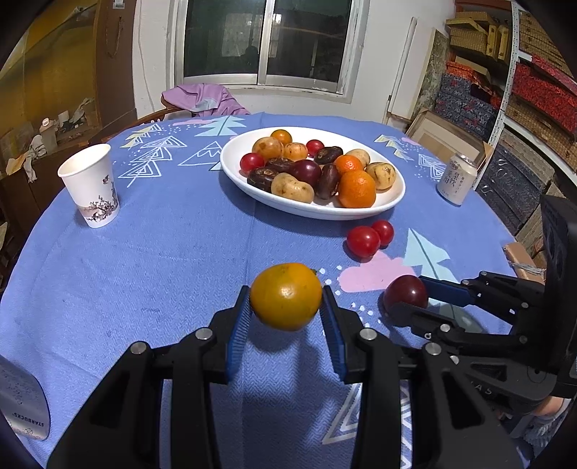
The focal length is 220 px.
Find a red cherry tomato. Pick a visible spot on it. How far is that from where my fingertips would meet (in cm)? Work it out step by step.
Where the fingertips would meet: pixel (284, 295), depth ≈ 13.1 cm
Red cherry tomato: pixel (363, 241), depth ≈ 19.6 cm
Forward = object depth - fingertip depth = 19.6 - 13.1 = 6.5 cm
Right of the fingertips ≈ 7.3 cm
Down from the fingertips ≈ -3.1 cm
Distance = √(forward² + right² + down²) = √(6.5² + 7.3² + (-3.1)²) = 10.3 cm
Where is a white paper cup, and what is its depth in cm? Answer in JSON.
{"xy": [97, 199], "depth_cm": 17.8}
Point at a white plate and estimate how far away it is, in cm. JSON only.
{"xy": [241, 145], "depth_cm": 31.5}
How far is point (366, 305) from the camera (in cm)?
17.5
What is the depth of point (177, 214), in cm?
22.9
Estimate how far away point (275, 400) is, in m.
0.115
